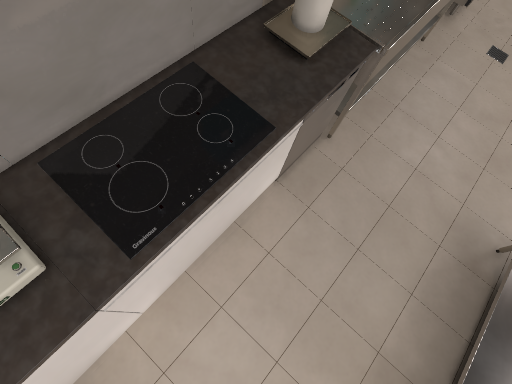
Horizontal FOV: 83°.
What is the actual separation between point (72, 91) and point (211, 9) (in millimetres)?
701

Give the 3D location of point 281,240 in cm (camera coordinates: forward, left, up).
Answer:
(198.1, -17.6, -33.5)

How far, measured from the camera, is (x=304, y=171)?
2223mm

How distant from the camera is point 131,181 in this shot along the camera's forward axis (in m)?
1.075

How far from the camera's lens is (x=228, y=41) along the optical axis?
4.719 ft

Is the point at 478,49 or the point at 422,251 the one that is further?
the point at 478,49

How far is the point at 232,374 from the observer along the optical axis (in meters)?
1.632

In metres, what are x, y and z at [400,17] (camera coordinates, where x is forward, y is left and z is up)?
(1.694, -0.853, 1.030)

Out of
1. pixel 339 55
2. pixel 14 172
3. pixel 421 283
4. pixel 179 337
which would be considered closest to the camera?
pixel 14 172

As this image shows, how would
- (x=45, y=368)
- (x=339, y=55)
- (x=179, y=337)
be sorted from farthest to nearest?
(x=179, y=337) > (x=339, y=55) > (x=45, y=368)

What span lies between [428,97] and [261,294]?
2.397m

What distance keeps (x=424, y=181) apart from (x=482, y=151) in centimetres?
72.0

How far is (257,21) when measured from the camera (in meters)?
1.525

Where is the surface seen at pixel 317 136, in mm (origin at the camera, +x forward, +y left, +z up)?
(2203, -472, 426)

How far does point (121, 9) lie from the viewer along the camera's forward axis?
0.972 m

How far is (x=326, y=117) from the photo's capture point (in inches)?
76.39

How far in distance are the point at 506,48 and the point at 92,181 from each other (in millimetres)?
4278

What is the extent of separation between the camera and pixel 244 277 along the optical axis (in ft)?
6.075

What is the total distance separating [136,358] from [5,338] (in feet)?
3.005

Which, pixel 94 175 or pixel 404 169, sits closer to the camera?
pixel 94 175

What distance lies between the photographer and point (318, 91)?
138.1 cm

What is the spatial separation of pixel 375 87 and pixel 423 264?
162.5 cm

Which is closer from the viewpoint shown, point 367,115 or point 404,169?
point 404,169
